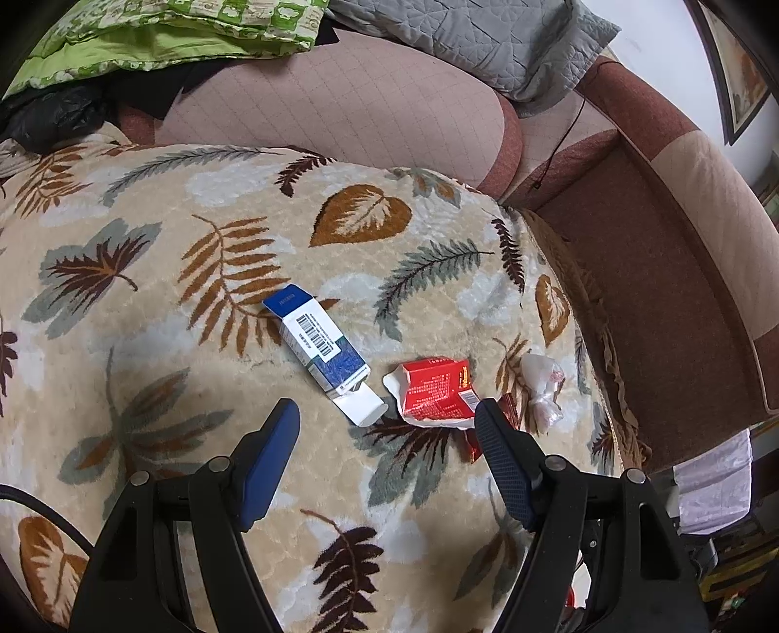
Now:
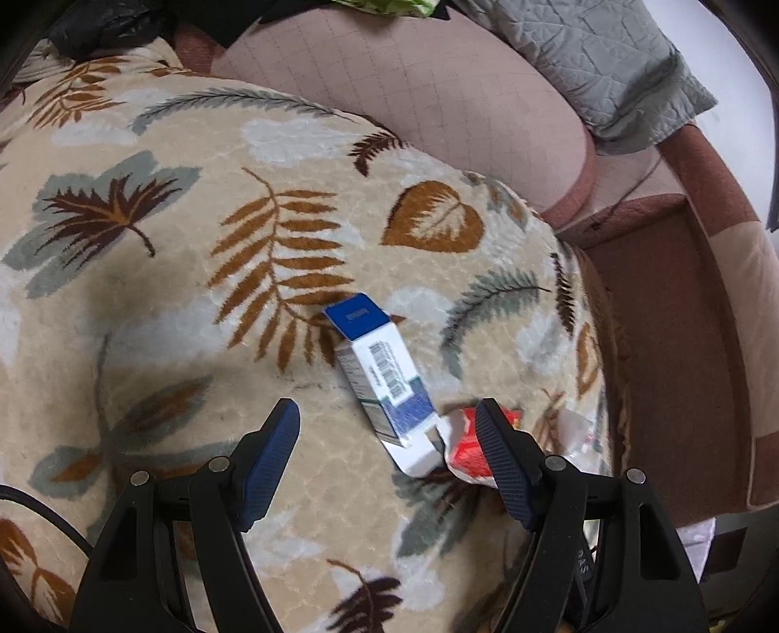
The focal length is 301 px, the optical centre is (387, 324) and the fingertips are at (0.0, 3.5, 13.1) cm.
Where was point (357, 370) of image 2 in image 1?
[292, 340]
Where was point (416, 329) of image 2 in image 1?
[351, 307]
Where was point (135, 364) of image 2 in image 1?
[133, 365]
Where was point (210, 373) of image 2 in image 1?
[188, 365]
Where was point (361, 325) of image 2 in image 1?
[290, 306]
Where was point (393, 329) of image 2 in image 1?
[316, 304]
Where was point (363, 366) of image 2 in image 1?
[294, 335]
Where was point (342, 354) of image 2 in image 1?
[283, 333]
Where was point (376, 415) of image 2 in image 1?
[317, 375]
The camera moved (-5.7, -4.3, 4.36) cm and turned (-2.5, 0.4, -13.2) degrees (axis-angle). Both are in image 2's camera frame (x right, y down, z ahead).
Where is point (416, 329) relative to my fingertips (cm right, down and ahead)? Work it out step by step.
Match in image 1: (351, 307)
Lens distortion: small
Corrected for the turn = (351, 307) rotated by (2.5, -0.4, 13.2) degrees = (355, 286)
Shift in x = 355 - 416 = -61 px
Pixels from centre = 355 - 387 = -32 px
Depth = (focal length * move right - pixels from centre * move ahead) / shift = (301 * (-5.7) - (-32) * 4.36) / (-61) = (-1715.7 - (-139.52)) / (-61) = -1576.18 / (-61) = 25.8 cm
Right of the camera = (x - centre x) * depth / focal length = (416 - 387) * 25.8 / 301 = 2.5 cm
Down from the camera = (y - centre y) * depth / focal length = (329 - 324) * 25.8 / 301 = 0.4 cm
Offset = (right, down, depth) - fingertips = (2.5, 0.4, 25.8) - (0.0, 3.5, 13.1) = (2.5, -3.1, 12.7) cm
Would closing now pinch that exact spot? no
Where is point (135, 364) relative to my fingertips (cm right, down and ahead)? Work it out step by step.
Match in image 1: (133, 365)
Lens distortion: too large to triangulate
Depth ≈ 12.4 cm
Right of the camera ≈ -14.3 cm
Down from the camera ≈ 2.3 cm
Offset = (right, down, depth) - fingertips = (-14.3, 2.3, 12.4) - (0.0, 3.5, 13.1) = (-14.3, -1.2, -0.7) cm
Would closing now pinch that exact spot? no
